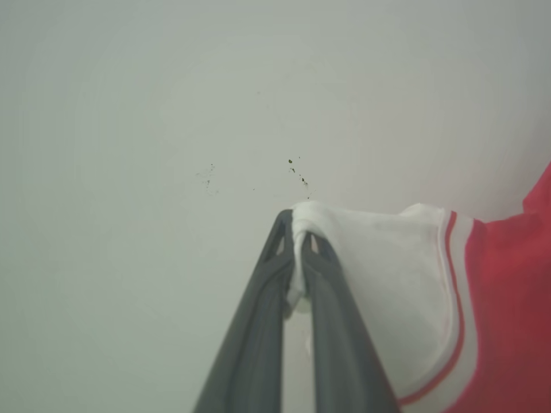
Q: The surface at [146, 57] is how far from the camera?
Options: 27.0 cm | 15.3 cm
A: 27.0 cm
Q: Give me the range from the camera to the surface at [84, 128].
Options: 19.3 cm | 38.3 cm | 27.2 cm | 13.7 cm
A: 27.2 cm
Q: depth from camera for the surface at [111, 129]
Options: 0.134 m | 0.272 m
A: 0.272 m
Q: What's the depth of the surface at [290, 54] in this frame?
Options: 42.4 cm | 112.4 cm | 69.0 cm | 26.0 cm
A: 26.0 cm
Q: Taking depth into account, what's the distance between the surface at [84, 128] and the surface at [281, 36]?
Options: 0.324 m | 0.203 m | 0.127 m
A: 0.203 m
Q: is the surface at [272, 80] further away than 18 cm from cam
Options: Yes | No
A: Yes
